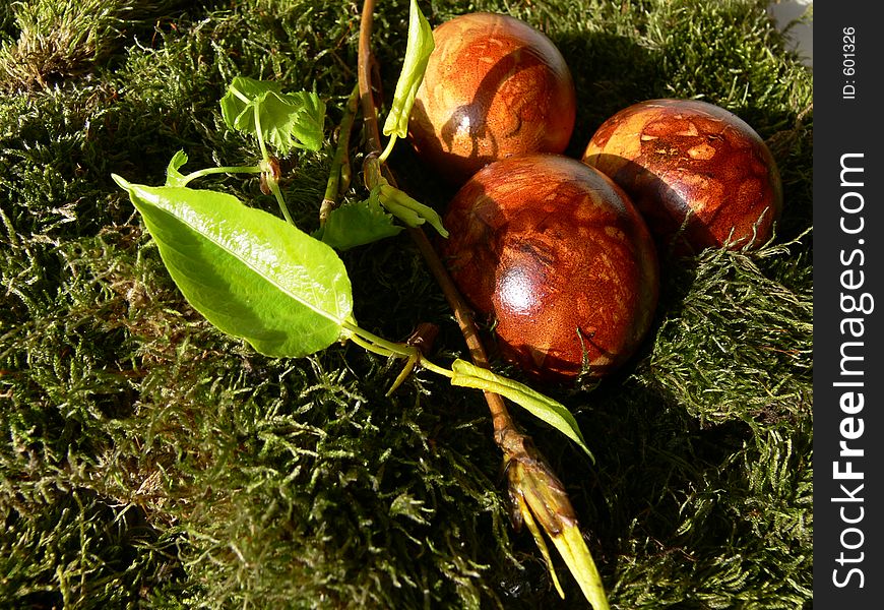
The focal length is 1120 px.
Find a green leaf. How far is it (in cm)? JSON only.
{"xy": [247, 268], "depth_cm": 21.1}
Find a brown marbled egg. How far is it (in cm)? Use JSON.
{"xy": [554, 264], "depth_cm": 23.4}
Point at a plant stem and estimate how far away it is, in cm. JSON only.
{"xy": [340, 160], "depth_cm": 25.8}
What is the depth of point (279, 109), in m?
0.239
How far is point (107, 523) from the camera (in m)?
0.228
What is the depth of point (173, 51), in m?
0.282
